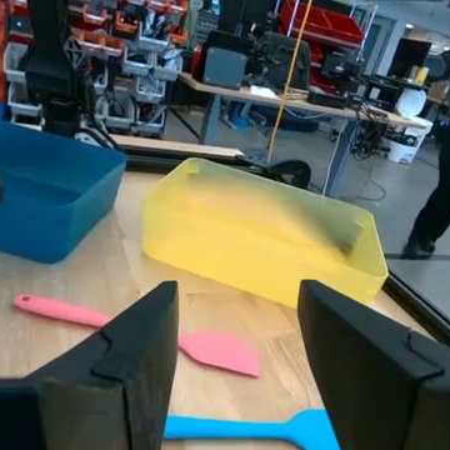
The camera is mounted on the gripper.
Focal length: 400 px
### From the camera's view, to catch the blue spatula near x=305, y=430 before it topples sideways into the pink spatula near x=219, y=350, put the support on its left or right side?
Left

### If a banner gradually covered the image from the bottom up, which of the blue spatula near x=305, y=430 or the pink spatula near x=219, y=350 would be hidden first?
The blue spatula

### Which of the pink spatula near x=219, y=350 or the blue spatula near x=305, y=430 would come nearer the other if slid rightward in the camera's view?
The pink spatula

